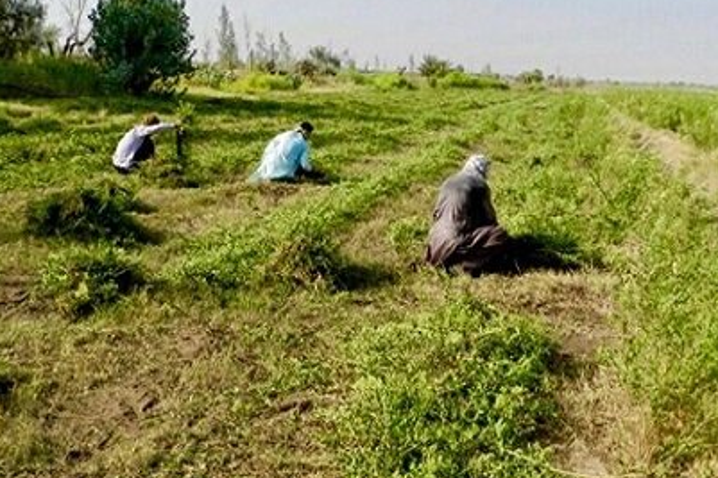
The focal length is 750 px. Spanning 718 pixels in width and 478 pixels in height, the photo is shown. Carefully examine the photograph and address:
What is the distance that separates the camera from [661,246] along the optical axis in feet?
22.2

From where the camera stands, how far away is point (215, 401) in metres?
4.23

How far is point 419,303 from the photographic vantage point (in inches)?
238

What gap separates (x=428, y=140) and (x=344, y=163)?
511 cm

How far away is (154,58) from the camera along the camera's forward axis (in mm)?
24352

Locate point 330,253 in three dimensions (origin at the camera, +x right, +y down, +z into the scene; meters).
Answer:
(-0.25, 0.12, 6.49)

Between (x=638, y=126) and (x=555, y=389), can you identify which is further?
(x=638, y=126)

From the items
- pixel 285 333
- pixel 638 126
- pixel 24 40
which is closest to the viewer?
pixel 285 333

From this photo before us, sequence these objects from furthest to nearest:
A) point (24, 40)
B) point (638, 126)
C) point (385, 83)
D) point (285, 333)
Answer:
point (385, 83)
point (24, 40)
point (638, 126)
point (285, 333)

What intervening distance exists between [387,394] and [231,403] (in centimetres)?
89

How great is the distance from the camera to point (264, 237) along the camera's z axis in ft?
24.3

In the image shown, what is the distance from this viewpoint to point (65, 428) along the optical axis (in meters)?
3.87

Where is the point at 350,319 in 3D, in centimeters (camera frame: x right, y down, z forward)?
(-7, 60, 562)

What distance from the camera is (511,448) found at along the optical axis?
368cm

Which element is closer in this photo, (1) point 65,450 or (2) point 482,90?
(1) point 65,450

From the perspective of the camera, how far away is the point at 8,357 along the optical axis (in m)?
4.57

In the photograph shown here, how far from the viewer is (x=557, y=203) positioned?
31.1 ft

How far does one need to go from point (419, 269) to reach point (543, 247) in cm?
129

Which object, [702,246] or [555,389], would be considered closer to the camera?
[555,389]

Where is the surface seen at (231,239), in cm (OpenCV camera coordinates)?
(-130, 0, 753)

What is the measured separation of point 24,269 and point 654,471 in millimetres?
5026

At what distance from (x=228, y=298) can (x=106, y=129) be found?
35.8ft

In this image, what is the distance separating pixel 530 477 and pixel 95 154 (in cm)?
1082
